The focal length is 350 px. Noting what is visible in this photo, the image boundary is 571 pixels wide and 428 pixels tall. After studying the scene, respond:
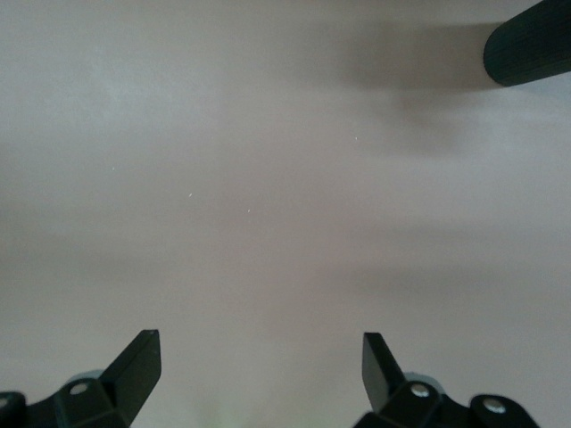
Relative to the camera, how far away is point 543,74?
446mm

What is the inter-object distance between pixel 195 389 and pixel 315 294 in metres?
0.290

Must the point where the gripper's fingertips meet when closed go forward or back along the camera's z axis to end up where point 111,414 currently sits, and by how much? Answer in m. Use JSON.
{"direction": "back", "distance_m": 0.076}

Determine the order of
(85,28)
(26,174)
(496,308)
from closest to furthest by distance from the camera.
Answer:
1. (85,28)
2. (26,174)
3. (496,308)

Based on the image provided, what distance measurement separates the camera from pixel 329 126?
1.809 ft

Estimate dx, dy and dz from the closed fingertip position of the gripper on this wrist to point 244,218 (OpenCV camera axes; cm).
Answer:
(-6.2, -5.5, 41.4)

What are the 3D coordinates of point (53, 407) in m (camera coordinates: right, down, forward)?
(-0.070, 0.058, 0.103)

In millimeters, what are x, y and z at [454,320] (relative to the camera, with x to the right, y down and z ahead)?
(301, 190, 620)

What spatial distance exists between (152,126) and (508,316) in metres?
0.701

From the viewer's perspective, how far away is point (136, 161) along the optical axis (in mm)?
558

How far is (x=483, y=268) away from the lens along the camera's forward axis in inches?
23.69

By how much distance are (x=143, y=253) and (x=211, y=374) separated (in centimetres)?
25.6

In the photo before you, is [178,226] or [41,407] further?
[178,226]

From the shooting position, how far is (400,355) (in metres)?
0.631

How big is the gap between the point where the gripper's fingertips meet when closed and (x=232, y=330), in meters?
0.485

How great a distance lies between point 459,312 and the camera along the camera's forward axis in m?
0.617

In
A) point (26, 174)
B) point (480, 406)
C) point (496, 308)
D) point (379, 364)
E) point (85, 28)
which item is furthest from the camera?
point (496, 308)

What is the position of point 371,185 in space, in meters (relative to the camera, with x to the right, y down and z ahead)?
(0.138, -0.050, 0.571)

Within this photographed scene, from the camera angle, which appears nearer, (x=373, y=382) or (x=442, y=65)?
(x=373, y=382)

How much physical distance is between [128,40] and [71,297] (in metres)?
0.441

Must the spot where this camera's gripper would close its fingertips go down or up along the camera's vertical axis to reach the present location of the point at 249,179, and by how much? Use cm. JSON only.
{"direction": "up", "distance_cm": 11.8}

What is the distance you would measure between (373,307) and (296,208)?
0.225 metres

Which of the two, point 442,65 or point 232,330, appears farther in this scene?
point 232,330

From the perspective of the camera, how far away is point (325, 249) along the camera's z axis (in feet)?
1.938

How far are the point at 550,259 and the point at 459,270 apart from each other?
0.535 ft

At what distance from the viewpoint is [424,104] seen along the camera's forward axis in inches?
21.54

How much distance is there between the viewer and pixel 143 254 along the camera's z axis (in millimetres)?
588
